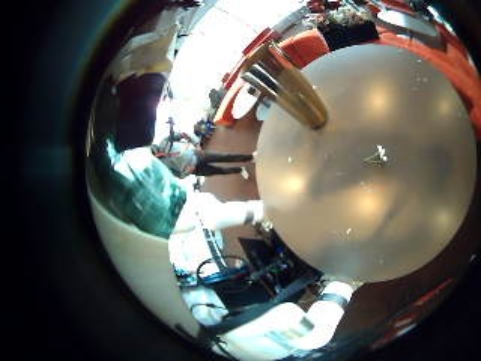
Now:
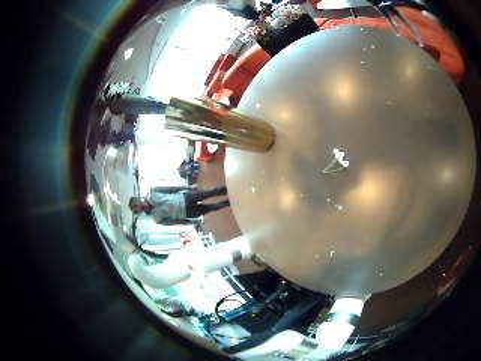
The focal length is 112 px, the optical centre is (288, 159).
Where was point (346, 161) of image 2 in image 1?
[386, 157]
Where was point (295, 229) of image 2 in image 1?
[321, 203]
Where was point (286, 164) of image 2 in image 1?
[331, 146]
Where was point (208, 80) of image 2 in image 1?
[247, 49]
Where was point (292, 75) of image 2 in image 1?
[353, 74]
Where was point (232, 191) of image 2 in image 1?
[263, 157]
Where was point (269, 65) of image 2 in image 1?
[330, 56]
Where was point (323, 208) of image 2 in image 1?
[355, 189]
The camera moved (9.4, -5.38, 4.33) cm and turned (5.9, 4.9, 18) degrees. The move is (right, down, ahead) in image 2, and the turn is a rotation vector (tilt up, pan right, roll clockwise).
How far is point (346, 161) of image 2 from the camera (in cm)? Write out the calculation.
Match in image 1: (386, 157)
Lens distortion: too large to triangulate
Depth ≈ 20.9 cm
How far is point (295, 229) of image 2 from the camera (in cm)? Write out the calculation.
Match in image 1: (321, 203)
Lens distortion: too large to triangulate
Depth ≈ 26.5 cm
